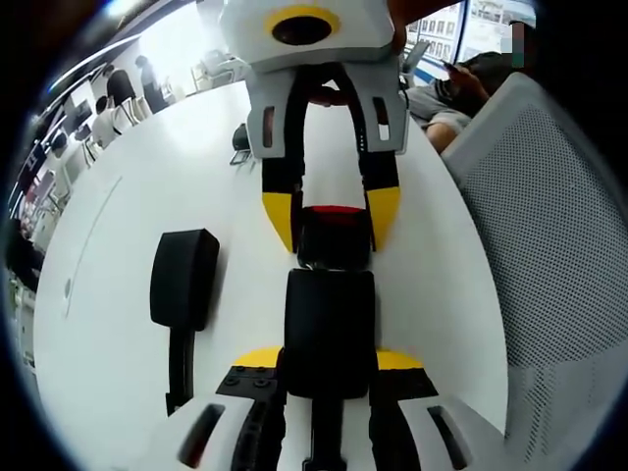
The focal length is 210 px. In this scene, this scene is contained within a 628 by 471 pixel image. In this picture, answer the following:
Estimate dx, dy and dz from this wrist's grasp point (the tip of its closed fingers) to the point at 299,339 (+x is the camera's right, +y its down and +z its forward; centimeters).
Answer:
(-1.6, -1.3, -1.6)

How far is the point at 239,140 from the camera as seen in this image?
0.697 feet

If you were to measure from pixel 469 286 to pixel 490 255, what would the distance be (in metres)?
0.068

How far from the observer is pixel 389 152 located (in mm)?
114

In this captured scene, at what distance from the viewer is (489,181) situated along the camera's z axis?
17.3 centimetres

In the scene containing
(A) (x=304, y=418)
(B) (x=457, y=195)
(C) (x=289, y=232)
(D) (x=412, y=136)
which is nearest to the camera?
(A) (x=304, y=418)

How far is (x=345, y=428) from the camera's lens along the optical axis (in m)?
0.096

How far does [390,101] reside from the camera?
0.096 meters

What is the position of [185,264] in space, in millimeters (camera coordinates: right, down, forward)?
(-96, 10, 121)

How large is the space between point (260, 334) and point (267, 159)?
11.7 centimetres

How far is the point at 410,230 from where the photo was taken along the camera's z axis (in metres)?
0.167

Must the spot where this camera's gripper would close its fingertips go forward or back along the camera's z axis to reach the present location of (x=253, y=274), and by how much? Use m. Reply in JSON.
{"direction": "forward", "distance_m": 0.033}

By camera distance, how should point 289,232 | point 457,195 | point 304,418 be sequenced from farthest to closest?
point 457,195 → point 289,232 → point 304,418

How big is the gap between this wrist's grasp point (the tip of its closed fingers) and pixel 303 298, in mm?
36

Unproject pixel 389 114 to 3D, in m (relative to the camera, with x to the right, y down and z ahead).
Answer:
(0.038, -0.081, 0.100)

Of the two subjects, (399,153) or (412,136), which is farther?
(412,136)

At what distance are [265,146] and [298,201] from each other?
0.149 feet

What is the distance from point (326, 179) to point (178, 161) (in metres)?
0.230

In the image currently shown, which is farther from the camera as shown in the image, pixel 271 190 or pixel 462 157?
pixel 462 157

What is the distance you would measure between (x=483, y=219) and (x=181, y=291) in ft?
0.957

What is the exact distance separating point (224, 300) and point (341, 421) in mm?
117

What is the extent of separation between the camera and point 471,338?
0.397ft

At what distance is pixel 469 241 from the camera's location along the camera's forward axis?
16.2 cm

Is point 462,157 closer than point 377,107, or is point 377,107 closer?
point 377,107

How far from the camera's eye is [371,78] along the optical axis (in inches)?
3.47

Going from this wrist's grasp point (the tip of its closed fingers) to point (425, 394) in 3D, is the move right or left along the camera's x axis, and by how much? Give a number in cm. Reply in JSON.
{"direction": "right", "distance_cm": 3.4}

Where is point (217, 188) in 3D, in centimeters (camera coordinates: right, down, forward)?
(-11.4, -6.5, 19.4)
